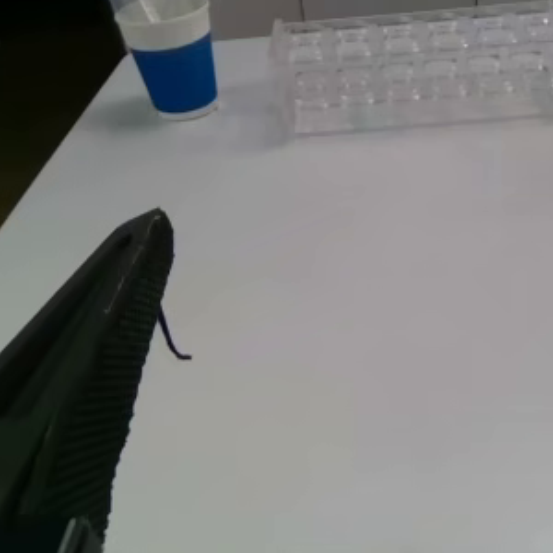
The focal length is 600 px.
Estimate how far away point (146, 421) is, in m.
0.297
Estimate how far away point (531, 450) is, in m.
0.267
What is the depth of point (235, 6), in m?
1.305
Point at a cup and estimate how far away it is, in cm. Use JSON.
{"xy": [166, 43], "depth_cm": 48.7}
